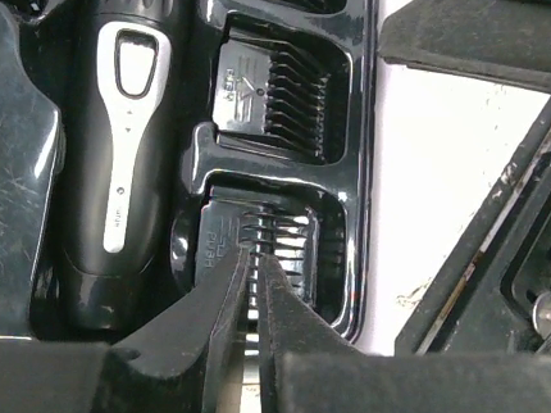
Along the viewing direction, how far away is the spot at (320, 243) in cm? Round it. Just the number.

20

Tell me the distance from the viewpoint to the shiny black plastic tray at (13, 186). Give it in cm. Round it. Just the number.

15

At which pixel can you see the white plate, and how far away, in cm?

White plate not visible

